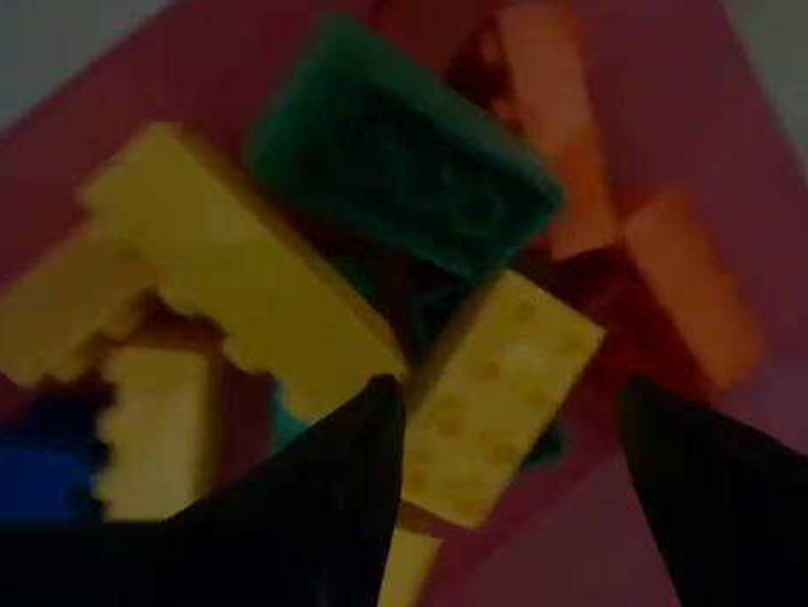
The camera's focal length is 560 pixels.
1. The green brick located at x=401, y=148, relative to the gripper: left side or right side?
left
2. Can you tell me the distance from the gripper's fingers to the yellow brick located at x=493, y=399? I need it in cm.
3.3 centimetres
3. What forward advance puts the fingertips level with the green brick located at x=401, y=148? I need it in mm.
15 millimetres
